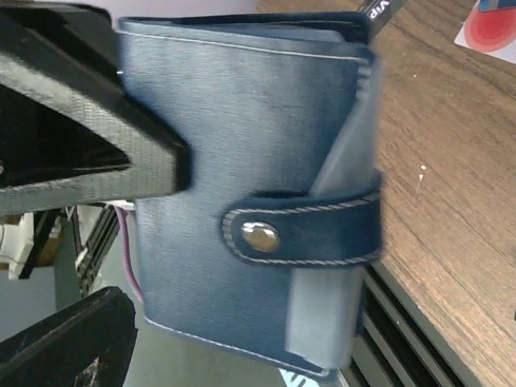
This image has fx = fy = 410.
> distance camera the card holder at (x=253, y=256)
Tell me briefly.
4.8 inches or so.
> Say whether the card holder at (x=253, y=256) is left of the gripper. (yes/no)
Yes
